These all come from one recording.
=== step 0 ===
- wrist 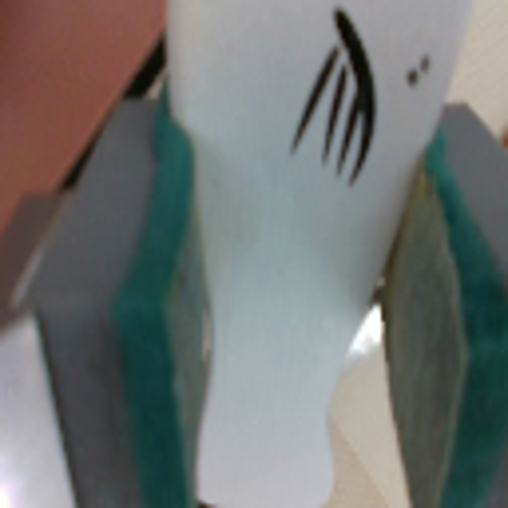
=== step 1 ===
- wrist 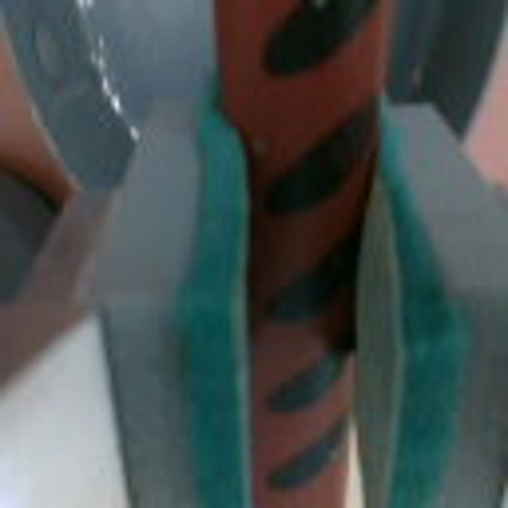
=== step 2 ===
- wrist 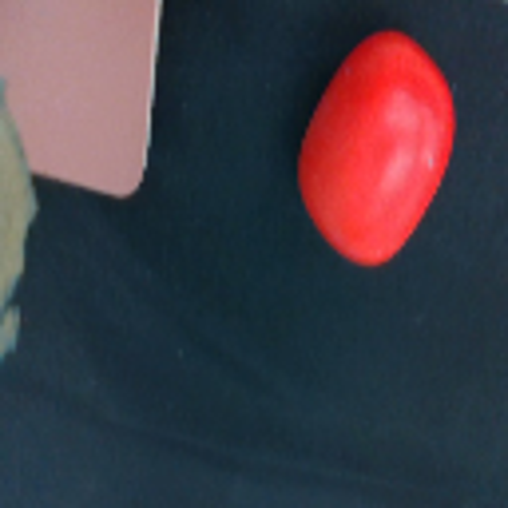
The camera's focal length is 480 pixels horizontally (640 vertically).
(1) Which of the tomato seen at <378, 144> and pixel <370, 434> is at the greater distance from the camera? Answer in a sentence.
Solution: Ranking the tomato seen at <378, 144> and pixel <370, 434> by depth, the farther comes out as pixel <370, 434>.
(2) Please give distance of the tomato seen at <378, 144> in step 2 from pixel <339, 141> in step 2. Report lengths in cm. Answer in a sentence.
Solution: Going straight from the tomato seen at <378, 144> in step 2 to pixel <339, 141> in step 2 covers 1.3 cm.
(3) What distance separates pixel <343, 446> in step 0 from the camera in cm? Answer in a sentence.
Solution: Pixel <343, 446> in step 0 appears at a camera distance of 30.4 cm.
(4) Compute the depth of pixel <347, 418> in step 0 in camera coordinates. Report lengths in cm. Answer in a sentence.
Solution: From the lens, pixel <347, 418> in step 0 is about 29.9 cm away.
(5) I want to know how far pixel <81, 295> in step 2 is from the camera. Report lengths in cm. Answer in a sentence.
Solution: In camera coordinates, pixel <81, 295> in step 2 has a depth of 22.7 cm.
